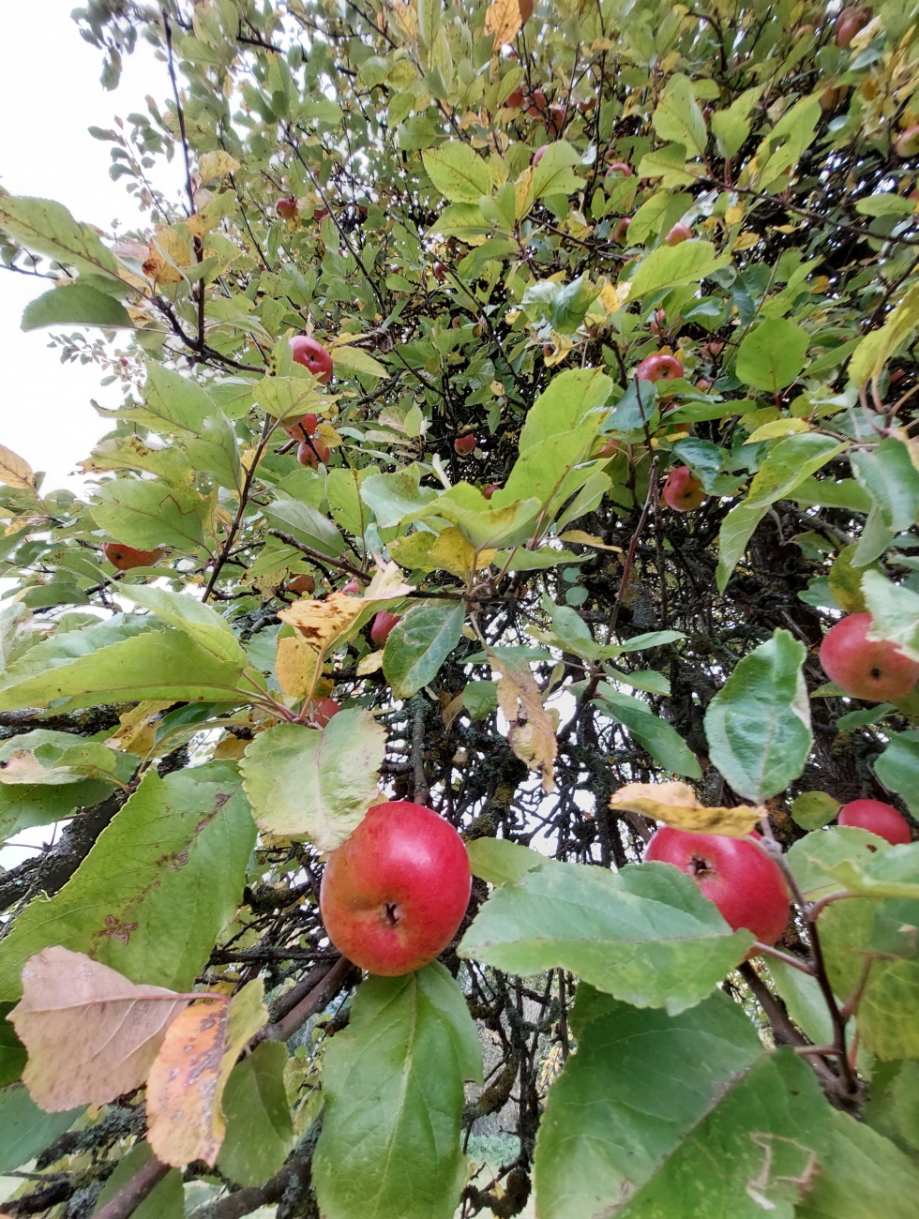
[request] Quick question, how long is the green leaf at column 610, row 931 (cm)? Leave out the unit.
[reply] 8.0
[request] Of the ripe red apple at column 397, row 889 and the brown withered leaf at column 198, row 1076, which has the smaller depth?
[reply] brown withered leaf
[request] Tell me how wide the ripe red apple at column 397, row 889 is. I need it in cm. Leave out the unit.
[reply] 6.1
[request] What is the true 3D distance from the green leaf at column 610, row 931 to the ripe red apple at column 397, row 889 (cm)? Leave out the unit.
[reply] 10.5
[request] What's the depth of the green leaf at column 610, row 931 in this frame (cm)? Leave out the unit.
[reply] 21.2
